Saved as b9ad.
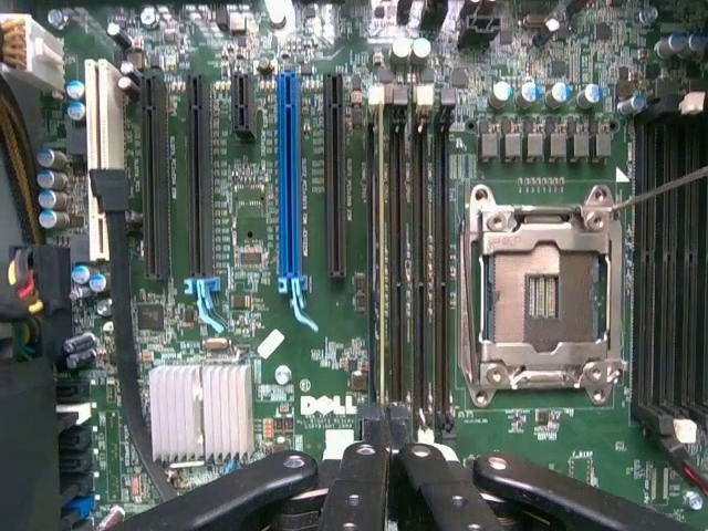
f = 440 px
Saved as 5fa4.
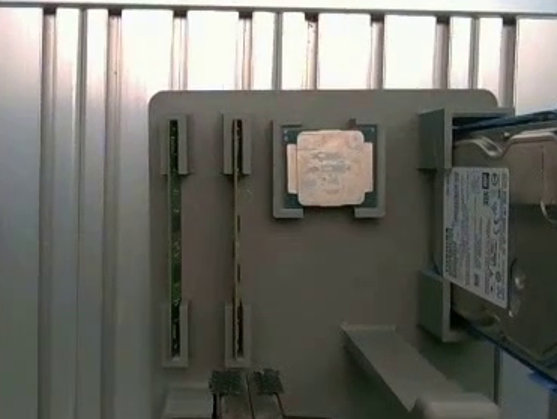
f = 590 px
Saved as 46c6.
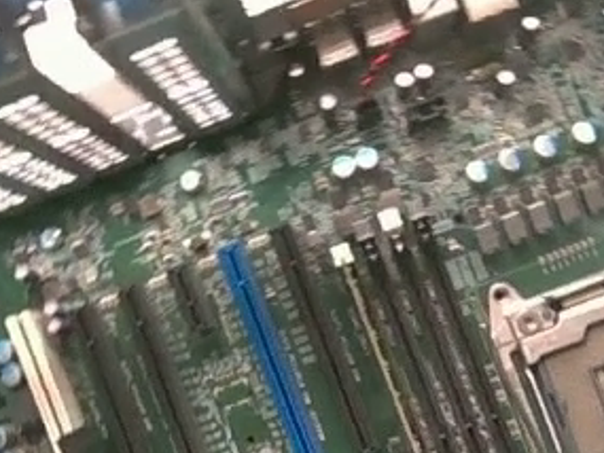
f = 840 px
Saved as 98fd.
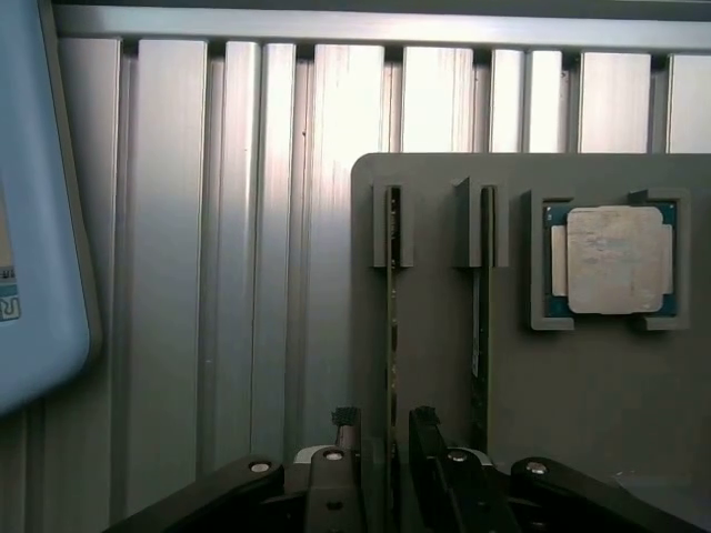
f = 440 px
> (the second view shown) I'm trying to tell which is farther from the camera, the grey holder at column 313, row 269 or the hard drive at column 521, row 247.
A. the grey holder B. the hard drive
A
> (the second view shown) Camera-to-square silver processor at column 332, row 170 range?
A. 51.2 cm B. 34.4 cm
B
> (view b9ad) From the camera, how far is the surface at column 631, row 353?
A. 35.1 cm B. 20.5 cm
B
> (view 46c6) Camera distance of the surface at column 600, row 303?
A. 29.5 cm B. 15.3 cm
A
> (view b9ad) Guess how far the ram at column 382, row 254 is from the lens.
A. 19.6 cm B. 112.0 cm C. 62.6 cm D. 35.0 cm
A
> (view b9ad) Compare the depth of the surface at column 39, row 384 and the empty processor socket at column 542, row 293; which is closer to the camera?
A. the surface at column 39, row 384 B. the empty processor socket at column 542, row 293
A
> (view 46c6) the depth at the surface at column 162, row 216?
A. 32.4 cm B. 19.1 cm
A
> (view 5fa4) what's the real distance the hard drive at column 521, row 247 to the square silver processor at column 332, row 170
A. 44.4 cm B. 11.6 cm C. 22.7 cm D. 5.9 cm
B
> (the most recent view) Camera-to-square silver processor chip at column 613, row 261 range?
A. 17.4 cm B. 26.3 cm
A
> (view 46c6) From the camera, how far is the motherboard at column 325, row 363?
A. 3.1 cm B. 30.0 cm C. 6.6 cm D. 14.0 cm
B
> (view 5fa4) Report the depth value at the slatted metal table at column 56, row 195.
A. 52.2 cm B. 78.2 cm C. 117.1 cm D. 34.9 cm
D
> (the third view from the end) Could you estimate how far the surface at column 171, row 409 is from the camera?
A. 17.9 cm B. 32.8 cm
B
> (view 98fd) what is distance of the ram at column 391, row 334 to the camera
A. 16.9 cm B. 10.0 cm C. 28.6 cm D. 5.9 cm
A
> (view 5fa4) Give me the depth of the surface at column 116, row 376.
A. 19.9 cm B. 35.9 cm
B
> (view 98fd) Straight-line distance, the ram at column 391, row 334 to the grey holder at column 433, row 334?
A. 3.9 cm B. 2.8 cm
B
